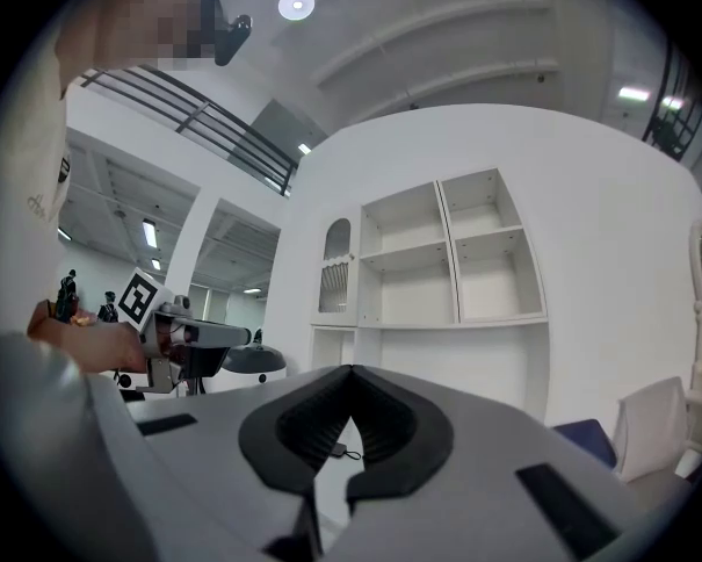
So how far away from us is point x=485, y=334 in this picture?
Answer:
~63.2 centimeters
Depth reading at point x=269, y=375?
Answer:
~94.6 centimeters
How far into the scene is point x=468, y=365, counting from the camera?
Answer:
~64.0 centimeters
what depth is point x=388, y=328 at
Answer:
~67.7 centimeters
